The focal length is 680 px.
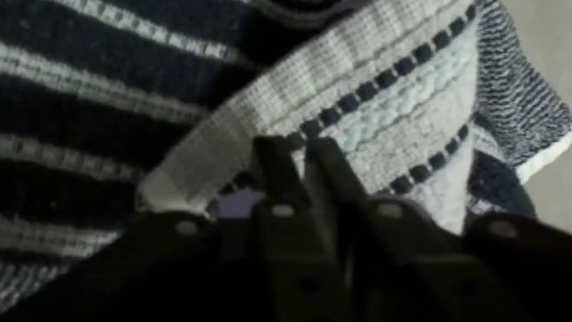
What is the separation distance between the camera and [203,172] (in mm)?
180

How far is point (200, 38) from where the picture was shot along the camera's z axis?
0.628 feet

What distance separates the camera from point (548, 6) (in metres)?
0.390

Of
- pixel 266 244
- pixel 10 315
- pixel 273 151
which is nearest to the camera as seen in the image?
pixel 10 315

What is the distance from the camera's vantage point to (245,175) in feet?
0.598

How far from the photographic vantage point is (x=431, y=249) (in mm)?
120

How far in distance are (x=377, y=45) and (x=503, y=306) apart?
10.1 cm

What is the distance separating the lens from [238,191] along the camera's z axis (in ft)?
0.579

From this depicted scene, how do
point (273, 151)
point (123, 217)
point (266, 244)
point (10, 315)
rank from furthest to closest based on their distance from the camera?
point (123, 217)
point (273, 151)
point (266, 244)
point (10, 315)

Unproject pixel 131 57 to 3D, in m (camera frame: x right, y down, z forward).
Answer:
(-0.041, -0.027, 0.176)

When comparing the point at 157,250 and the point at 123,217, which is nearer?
the point at 157,250

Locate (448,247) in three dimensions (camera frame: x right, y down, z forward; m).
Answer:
(0.027, 0.014, 0.123)

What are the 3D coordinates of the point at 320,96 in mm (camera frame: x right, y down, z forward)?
(9, -17, 184)

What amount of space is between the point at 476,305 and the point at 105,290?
0.053 meters

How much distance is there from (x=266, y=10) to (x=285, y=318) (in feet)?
0.439

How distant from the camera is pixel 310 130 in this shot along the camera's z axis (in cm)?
18.5

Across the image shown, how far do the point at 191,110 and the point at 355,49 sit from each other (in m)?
0.048

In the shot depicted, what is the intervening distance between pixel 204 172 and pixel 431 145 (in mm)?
67

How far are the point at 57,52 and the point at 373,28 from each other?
0.084 metres

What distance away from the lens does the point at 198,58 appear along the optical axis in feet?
0.628

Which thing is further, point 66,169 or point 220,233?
point 66,169

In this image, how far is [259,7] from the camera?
0.206 metres

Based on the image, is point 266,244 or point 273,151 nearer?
point 266,244
